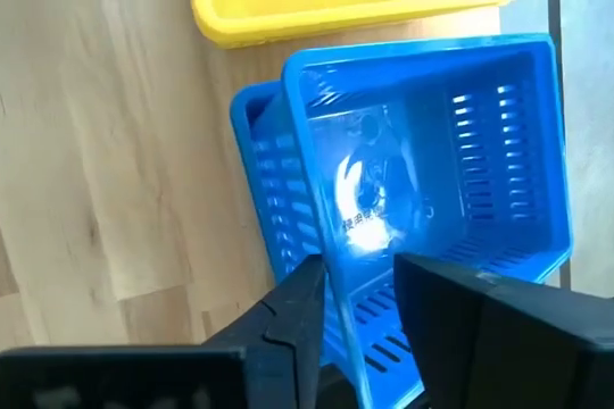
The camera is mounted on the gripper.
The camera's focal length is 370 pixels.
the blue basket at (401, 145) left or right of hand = right
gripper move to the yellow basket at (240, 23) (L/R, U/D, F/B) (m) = left: 0.04, up: 0.07, forward: 0.06
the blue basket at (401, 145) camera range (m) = 0.28
